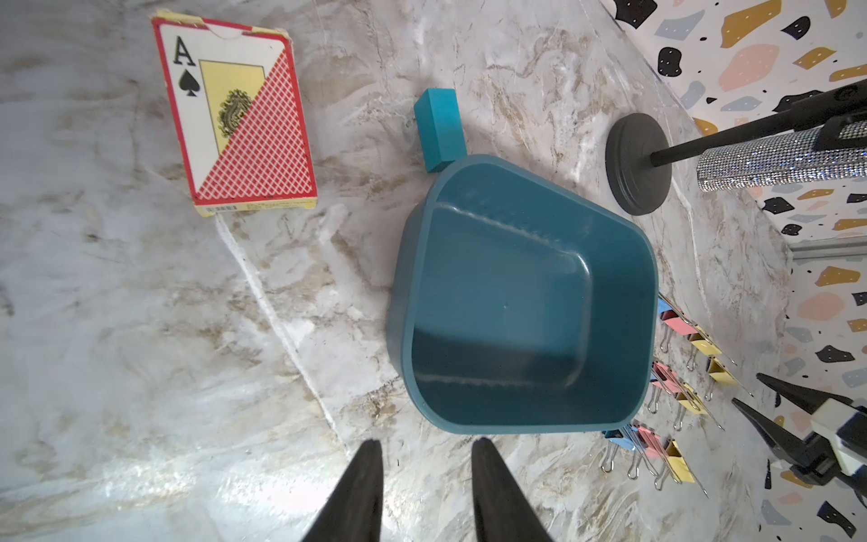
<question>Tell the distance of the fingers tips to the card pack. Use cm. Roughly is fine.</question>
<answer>19cm</answer>
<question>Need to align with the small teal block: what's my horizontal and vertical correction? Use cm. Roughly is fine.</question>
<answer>1cm right, then 8cm up</answer>
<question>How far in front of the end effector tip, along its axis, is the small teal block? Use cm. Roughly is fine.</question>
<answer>19cm</answer>
